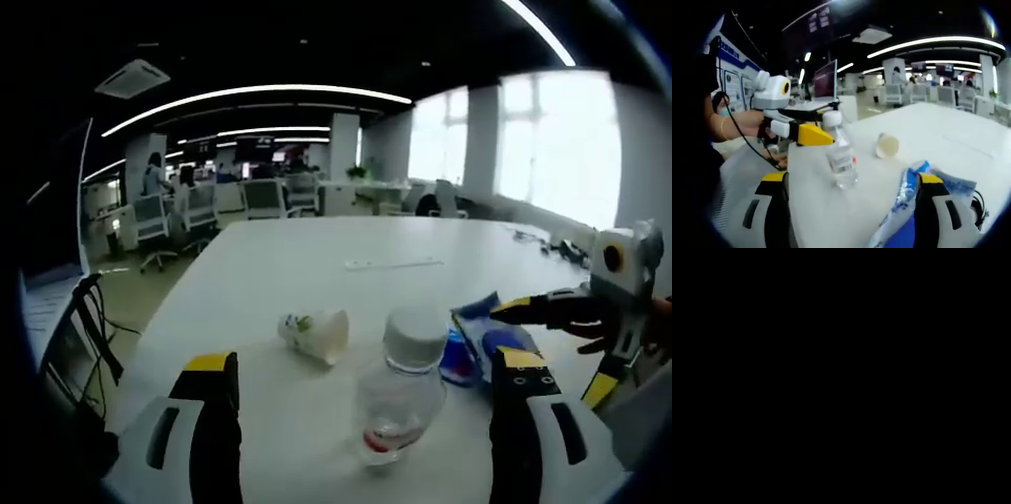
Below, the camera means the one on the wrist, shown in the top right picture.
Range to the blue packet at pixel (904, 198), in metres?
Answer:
0.135 metres
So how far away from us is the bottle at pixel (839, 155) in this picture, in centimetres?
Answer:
18.8 centimetres
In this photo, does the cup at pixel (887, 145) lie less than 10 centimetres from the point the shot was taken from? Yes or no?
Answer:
no
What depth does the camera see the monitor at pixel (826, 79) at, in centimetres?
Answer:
64.7 centimetres
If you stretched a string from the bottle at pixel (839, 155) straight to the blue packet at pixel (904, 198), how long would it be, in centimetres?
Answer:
13.7 centimetres
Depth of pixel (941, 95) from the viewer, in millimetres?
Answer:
1479 millimetres
